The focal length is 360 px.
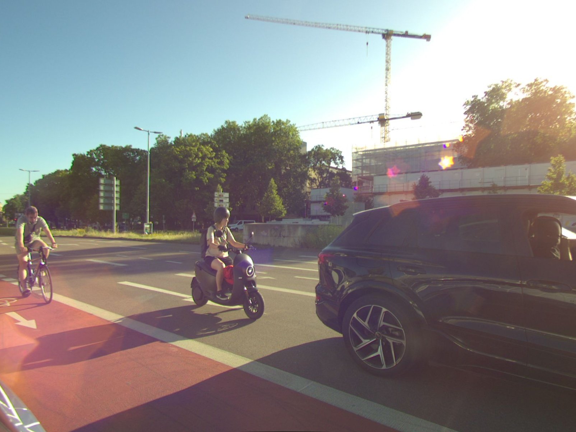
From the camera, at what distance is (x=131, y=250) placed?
62.0 ft

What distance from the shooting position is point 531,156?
47846 millimetres

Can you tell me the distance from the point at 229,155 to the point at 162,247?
5310 cm

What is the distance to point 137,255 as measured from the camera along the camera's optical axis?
15.8 meters

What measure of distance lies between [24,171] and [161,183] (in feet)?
60.4

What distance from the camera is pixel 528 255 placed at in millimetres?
2714

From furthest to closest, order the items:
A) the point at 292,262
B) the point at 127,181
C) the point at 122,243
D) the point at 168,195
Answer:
the point at 127,181 > the point at 168,195 > the point at 122,243 > the point at 292,262

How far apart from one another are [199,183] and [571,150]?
55869 millimetres

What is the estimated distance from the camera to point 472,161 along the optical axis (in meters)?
59.0

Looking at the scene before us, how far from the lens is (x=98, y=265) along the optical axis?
40.1 feet

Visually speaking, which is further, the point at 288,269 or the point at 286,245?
the point at 286,245

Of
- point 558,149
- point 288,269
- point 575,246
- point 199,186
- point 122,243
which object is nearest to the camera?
point 575,246

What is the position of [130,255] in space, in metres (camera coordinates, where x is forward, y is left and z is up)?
(15.69, 6.92, -1.69)

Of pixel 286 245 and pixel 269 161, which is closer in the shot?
pixel 286 245

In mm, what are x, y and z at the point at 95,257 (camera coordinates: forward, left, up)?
(15232, 8172, -1708)

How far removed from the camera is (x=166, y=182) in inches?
2828

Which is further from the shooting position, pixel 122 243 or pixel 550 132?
pixel 550 132

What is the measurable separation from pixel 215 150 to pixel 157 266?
62.5 m

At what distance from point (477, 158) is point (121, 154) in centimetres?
6825

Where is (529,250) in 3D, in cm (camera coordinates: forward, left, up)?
(272, -182, -26)

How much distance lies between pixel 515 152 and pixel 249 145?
50.0 metres

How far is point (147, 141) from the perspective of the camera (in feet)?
94.8

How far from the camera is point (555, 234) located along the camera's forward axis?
10.7 feet
